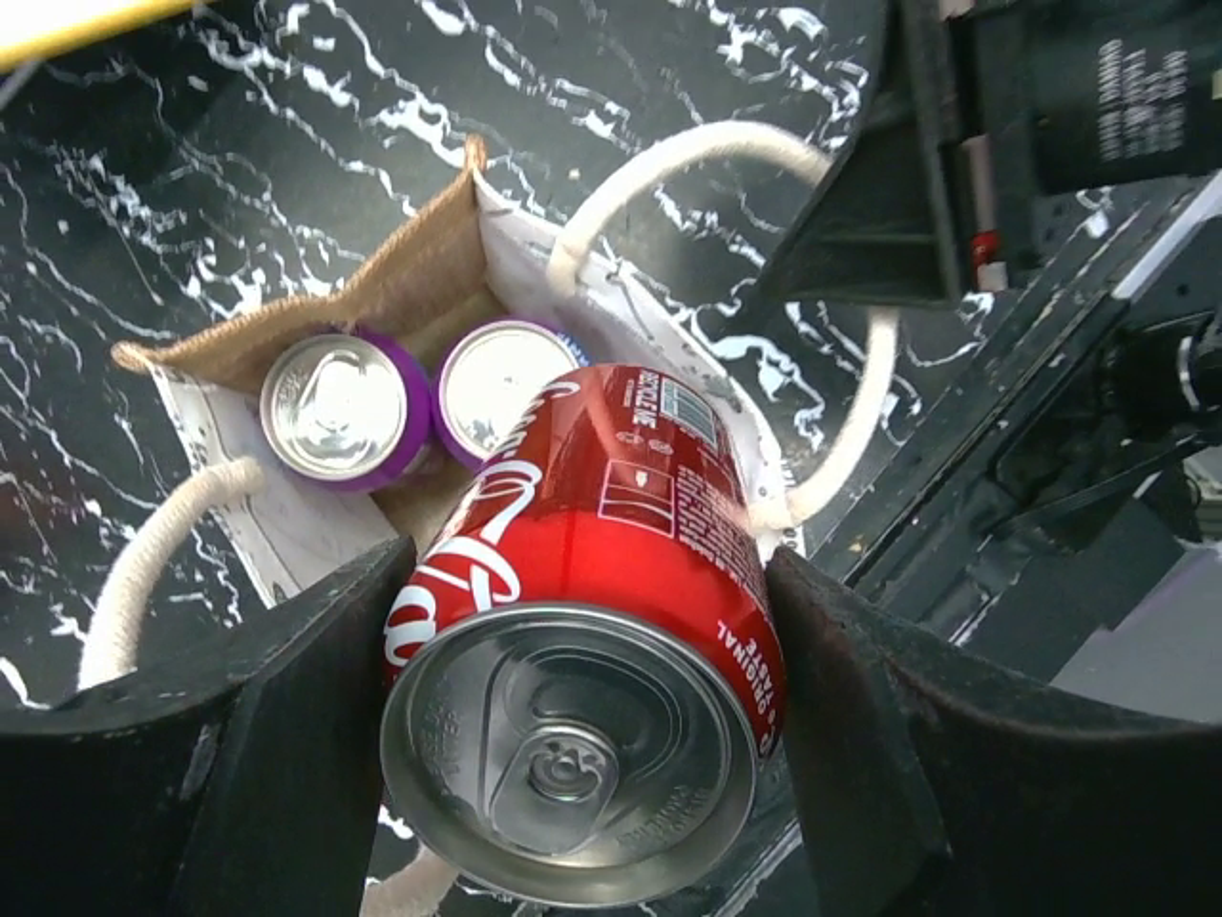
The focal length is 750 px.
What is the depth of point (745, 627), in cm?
10.7
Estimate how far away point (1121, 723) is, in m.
0.063
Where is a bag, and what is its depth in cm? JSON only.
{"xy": [472, 258], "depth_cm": 31.9}
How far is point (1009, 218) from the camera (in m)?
0.209
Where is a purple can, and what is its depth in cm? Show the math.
Position in the image: (346, 402)
Edges: (260, 411), (430, 411)
Size in the image = 430 - 260 = 170 px
Real size: about 6.1 cm
Depth = focal length * real size / size in the image = 750 * 6.1 / 170 = 26.9 cm
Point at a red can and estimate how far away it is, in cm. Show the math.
Position in the image: (583, 721)
Edges: (386, 635), (774, 635)
Size in the image = 774 - 386 = 388 px
Real size: about 5.6 cm
Depth = focal length * real size / size in the image = 750 * 5.6 / 388 = 10.8 cm
